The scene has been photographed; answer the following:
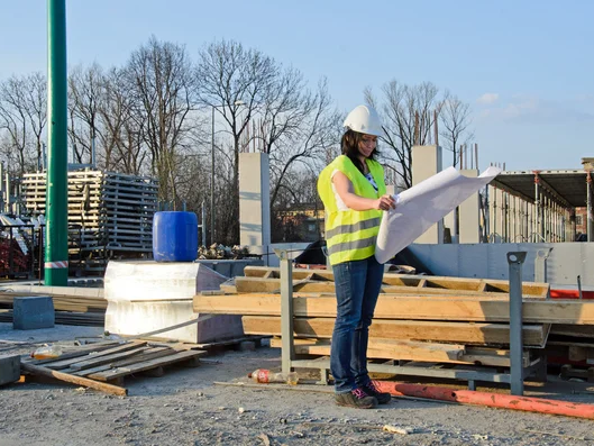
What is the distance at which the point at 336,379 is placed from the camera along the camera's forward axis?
198 inches

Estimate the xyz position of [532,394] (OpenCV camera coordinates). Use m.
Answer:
(1.69, 1.23, 5.29)

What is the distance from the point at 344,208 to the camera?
16.2 ft

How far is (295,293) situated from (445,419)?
1765 mm

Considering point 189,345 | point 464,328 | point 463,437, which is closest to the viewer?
point 463,437

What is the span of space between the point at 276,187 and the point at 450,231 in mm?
23036

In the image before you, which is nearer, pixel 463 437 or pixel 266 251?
pixel 463 437

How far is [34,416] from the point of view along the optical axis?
486 cm

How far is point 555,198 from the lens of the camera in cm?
3471

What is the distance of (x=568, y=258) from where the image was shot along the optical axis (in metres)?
17.2

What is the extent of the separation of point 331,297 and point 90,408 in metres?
1.93

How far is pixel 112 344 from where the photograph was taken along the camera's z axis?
7.00m

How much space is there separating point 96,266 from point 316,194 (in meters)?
29.5

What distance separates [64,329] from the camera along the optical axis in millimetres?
9986

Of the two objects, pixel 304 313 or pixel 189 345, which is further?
pixel 189 345

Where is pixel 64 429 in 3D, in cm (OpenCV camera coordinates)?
(-143, 127, 452)

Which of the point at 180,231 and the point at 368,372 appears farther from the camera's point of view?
the point at 180,231

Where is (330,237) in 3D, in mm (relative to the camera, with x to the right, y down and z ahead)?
(230, 100, 5033)

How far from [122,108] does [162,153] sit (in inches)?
506

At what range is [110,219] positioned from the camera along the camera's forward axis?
23584 millimetres

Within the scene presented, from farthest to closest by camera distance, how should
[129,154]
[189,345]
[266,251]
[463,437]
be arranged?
[129,154] > [266,251] > [189,345] > [463,437]

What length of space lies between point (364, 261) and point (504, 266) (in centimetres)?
1393

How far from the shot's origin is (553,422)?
449 centimetres
